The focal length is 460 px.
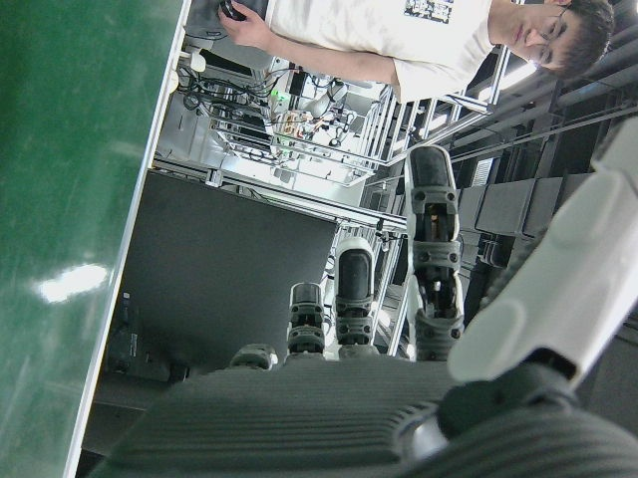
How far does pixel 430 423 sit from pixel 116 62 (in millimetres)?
159

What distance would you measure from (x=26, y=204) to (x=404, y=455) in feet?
0.41

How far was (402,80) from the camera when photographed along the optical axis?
138.8 cm

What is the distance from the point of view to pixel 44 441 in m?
0.20

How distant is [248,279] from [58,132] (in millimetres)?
457

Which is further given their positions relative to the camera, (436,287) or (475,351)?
(436,287)

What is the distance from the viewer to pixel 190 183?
55.5cm

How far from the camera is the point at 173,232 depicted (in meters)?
0.58

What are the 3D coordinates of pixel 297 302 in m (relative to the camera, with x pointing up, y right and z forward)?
(-0.028, -0.011, 0.219)

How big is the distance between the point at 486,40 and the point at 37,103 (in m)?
1.49

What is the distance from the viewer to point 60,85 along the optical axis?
0.14m

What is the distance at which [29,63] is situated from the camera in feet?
0.39

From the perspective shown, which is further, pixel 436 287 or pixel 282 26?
pixel 282 26

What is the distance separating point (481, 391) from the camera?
0.233 ft

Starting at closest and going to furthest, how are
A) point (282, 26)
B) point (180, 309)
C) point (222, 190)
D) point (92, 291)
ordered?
point (92, 291) → point (222, 190) → point (180, 309) → point (282, 26)

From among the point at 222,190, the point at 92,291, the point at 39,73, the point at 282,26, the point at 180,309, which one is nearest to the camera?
the point at 39,73

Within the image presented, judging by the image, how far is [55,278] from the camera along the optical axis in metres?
0.17

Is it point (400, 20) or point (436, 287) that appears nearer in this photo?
point (436, 287)

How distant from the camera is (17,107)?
120 mm

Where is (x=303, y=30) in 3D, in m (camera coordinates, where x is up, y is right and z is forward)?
(0.580, -0.046, 1.263)

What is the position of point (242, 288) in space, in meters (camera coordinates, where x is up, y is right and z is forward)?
(-0.059, -0.100, 0.597)

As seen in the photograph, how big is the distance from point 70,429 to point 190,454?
0.19 metres

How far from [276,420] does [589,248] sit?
5.8 centimetres
